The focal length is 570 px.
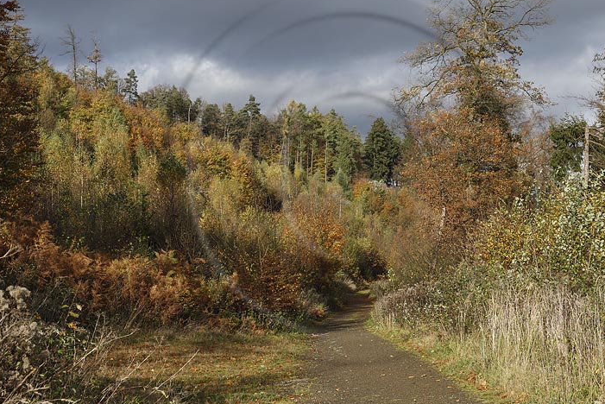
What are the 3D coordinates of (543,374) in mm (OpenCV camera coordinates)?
(3596, 2569, 8318)

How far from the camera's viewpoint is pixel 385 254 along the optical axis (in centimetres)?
3969

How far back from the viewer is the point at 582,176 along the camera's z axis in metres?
12.8

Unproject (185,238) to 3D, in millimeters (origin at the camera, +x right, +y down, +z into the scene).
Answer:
(-4803, 1489, 23964)

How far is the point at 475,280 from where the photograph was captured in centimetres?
1385

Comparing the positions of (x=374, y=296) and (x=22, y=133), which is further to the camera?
(x=374, y=296)

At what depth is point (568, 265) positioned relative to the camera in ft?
34.5

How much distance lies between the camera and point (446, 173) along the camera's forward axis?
2404cm

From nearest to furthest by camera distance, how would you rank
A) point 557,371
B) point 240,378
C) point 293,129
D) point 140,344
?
point 557,371, point 240,378, point 140,344, point 293,129

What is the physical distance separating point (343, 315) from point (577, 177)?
19.5m

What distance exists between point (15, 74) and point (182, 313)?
993 cm

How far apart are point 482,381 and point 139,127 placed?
46.8 m

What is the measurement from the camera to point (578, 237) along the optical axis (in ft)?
35.6

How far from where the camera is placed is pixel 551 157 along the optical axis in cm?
4954

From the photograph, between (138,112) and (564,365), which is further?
(138,112)

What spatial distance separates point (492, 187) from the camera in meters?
24.1

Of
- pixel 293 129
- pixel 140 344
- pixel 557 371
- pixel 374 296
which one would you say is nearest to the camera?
pixel 557 371

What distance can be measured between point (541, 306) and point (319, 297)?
22589mm

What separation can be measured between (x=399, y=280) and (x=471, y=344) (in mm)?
11787

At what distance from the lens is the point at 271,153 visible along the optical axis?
55579mm

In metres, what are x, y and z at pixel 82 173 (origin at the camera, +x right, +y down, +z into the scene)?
(-11.84, -1.61, 31.66)

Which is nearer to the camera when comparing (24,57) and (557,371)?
(557,371)

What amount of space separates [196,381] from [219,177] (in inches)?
1415
